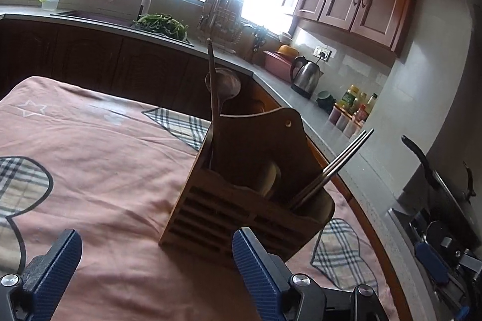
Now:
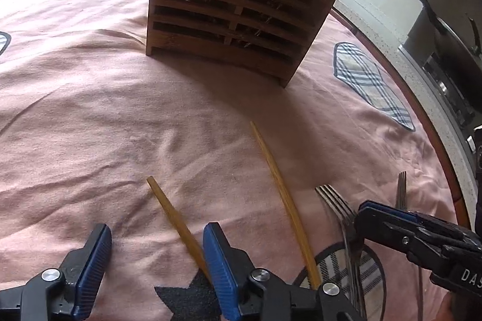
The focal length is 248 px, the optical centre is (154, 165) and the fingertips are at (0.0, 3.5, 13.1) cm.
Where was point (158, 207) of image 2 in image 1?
out of view
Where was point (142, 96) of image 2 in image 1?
[147, 288]
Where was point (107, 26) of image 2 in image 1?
[134, 208]
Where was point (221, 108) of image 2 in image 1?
[200, 305]
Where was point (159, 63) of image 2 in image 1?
[166, 257]
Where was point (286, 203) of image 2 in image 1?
out of view
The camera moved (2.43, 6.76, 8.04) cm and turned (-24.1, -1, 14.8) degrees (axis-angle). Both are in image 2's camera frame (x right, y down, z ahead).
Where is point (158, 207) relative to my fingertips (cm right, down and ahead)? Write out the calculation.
In image 1: out of view, so can't triangulate
Estimated depth ~ 13.4 cm
Right of the camera = (x - centre x) * depth / focal length = (158 - 154) * 13.4 / 248 = 0.2 cm
Down from the camera = (y - centre y) * depth / focal length = (207 - 165) * 13.4 / 248 = 2.3 cm
From the fingertips = (right, down, depth) - fingertips = (0.2, 2.3, 13.4) - (0.0, 3.5, 13.1) = (0.2, -1.2, 0.3) cm
Between the fingers? maybe
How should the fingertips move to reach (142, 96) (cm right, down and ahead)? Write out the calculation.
In image 1: (147, 288)
Lens distortion: too large to triangulate
Estimated depth ~ 17.4 cm
Right of the camera ~ -0.9 cm
Down from the camera ~ -5.0 cm
From the fingertips = (right, down, depth) - fingertips = (-0.9, -5.0, 17.4) - (0.0, 3.5, 13.1) = (-0.9, -8.5, 4.3) cm
Between the fingers? no
